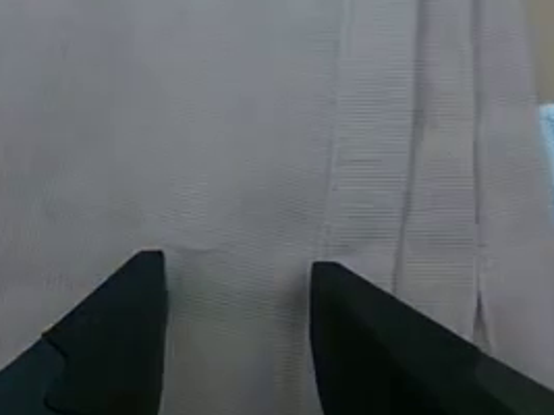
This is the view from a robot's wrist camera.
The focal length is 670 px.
**Along the viewing direction, how far away is the surface at [476, 15]? Round it. Write numbers in words.**
Thirteen centimetres.

**I need to know which of the surface at [150, 318] and the surface at [208, 262] is farther from the camera.**
The surface at [208, 262].

**Compute the depth of the surface at [17, 235] in camera coordinates. Round it. Write numbers in words.**
Eleven centimetres.

**Could you estimate how far the surface at [202, 330] is from the camera? Round it. Write numbers in words.**
Eleven centimetres.

**Straight-line distance, the surface at [17, 235] to the surface at [208, 262]? Round it. Write numbers in words.**
Three centimetres.

